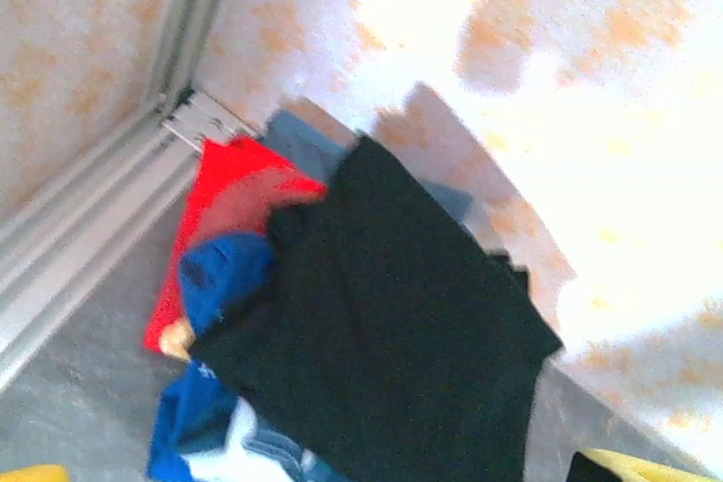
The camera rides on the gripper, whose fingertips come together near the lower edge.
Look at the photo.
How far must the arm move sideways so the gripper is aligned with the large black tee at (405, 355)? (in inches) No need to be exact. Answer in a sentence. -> Laterally, the large black tee at (405, 355) lies away from the gripper tips by 2 inches to the right.
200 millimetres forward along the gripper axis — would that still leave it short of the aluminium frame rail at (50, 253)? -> Yes
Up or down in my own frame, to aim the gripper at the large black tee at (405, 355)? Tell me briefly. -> It's down.
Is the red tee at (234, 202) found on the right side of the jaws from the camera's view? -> No
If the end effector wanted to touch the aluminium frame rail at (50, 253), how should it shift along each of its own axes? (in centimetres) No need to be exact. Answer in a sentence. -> The gripper should go 21 centimetres to the left, 7 centimetres down and 29 centimetres forward.
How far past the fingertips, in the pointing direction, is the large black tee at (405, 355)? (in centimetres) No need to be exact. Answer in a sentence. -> The along-axis distance from the fingertips to the large black tee at (405, 355) works out to 19 centimetres.
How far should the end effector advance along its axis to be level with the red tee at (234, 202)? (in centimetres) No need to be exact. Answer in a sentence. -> Looking down the gripper's axis, the fingertips are behind the red tee at (234, 202) by 30 centimetres.
